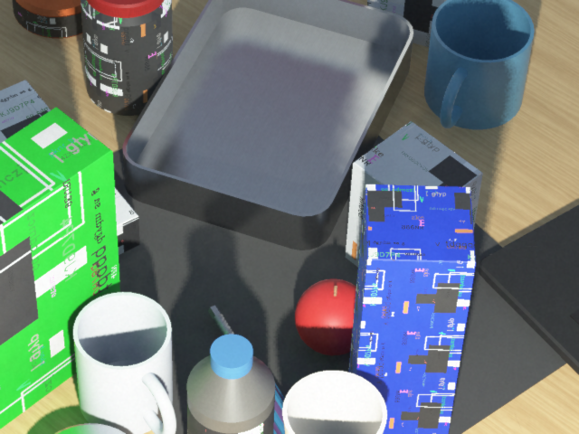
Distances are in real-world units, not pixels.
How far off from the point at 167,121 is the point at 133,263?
160 mm

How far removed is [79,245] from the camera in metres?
1.418

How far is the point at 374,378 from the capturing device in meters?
1.420

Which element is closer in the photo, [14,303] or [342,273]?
[14,303]

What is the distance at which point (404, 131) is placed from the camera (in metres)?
1.543

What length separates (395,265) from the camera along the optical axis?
4.339ft

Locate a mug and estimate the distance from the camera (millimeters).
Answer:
(474,80), 1665 millimeters

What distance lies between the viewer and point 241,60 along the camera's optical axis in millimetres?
1751

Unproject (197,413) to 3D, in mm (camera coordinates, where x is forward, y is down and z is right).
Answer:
(1389, 140, -65)

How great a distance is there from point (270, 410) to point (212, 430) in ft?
0.147

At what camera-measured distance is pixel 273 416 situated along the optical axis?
1.420 meters

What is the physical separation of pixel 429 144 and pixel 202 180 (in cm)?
22.1

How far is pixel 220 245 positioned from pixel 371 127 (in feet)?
0.549

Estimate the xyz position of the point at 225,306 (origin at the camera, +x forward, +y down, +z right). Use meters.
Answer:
(1.570, 0.072, -0.051)

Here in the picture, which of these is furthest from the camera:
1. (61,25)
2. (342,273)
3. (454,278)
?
(61,25)

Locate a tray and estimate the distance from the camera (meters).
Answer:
[269, 116], 1.706 meters

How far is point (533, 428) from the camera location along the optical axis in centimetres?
150.3

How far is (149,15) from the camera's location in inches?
63.94

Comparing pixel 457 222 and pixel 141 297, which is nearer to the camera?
pixel 457 222
